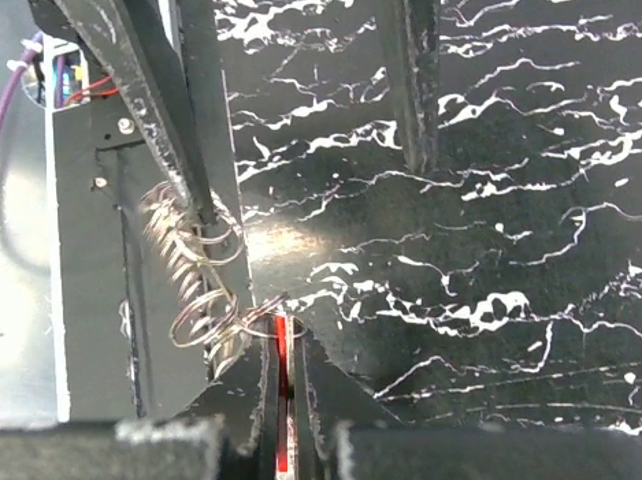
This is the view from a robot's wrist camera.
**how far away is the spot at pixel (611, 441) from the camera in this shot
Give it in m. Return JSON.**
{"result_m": 0.034}

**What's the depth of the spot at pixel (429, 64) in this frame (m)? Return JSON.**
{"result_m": 0.123}

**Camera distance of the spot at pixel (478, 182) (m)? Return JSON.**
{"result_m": 0.423}

